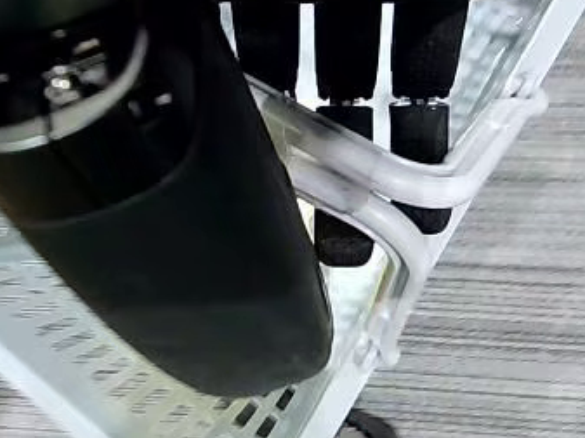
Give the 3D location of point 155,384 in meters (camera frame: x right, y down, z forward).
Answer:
(-0.079, 0.094, 0.314)

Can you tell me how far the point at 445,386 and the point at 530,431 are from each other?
9.4 cm

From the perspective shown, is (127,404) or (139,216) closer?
(139,216)

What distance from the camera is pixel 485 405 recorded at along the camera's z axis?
22.35 inches

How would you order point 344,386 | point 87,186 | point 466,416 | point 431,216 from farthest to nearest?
point 466,416 > point 344,386 > point 431,216 > point 87,186

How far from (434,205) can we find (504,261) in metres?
0.51

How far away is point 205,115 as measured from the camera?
0.203 ft

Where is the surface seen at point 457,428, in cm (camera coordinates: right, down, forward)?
(17.4, 21.9, 57.0)

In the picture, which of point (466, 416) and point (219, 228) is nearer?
point (219, 228)

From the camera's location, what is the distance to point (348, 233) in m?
0.12

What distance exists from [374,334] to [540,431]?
0.46m

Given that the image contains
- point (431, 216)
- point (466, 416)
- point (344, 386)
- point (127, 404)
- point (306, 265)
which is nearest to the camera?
point (306, 265)

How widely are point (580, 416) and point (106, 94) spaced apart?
2.063 ft

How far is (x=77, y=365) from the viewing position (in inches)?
11.92

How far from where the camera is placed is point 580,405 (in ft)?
1.81

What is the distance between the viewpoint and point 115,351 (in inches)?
12.70

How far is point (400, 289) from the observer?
14.8 centimetres

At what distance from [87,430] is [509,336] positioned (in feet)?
1.46

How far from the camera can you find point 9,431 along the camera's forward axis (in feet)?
2.12

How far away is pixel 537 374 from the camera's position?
0.56 meters

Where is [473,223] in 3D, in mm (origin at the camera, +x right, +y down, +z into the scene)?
(202, 4, 581)

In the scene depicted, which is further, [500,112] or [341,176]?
[500,112]

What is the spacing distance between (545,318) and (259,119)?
576mm
